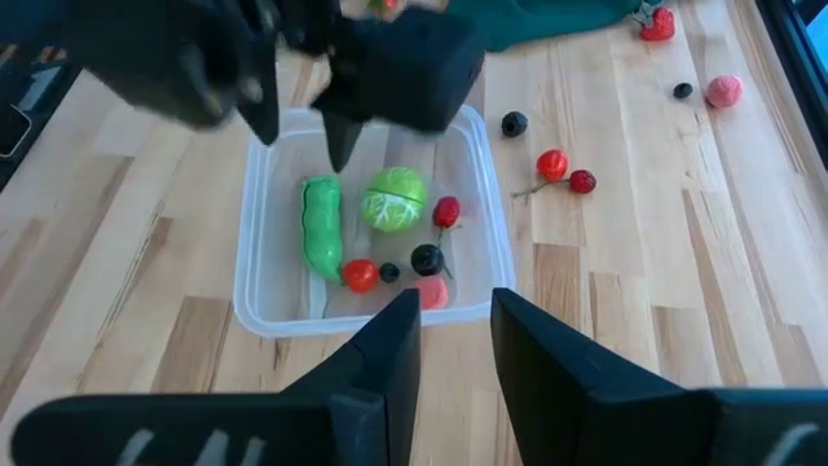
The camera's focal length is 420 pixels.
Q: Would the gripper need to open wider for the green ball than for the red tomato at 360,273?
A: yes
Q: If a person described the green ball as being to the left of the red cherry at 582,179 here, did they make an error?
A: no
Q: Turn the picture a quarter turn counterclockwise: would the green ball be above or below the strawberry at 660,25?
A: below
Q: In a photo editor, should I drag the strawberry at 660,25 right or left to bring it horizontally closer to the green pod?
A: left
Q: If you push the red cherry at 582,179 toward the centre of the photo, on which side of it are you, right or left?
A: right
